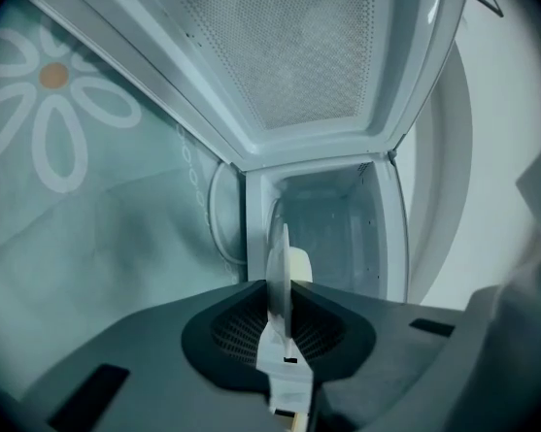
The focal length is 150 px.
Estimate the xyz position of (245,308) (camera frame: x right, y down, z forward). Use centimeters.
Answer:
(-1.5, 5.4, 7.7)

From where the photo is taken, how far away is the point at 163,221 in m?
0.123

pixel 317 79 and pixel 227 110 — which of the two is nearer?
pixel 317 79

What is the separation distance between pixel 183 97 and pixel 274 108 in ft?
0.289

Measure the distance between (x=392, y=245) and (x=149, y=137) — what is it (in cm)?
30.5

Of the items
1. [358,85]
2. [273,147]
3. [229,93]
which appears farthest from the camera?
[273,147]

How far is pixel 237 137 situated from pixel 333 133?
0.114 m

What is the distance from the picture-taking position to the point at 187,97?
0.331ft

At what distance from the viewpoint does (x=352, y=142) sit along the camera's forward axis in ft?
0.502

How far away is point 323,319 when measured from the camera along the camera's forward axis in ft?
0.201

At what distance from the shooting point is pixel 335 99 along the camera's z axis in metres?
0.107

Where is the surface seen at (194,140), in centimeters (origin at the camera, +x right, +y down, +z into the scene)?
(-9.4, -9.3, 15.8)

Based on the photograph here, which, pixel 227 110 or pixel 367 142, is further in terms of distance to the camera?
pixel 367 142

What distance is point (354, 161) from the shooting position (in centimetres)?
18.3

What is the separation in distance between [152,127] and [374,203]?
0.293m

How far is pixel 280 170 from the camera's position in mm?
222

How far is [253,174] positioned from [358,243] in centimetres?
31.4

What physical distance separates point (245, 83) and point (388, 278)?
278mm

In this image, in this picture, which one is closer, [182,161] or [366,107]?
[366,107]

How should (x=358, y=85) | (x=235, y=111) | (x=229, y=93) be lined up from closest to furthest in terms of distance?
(x=358, y=85) → (x=229, y=93) → (x=235, y=111)

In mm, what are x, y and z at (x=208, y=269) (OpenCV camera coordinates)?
(-79, 68, 174)

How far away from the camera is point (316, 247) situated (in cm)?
42.6

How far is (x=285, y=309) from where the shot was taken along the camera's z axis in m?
0.090
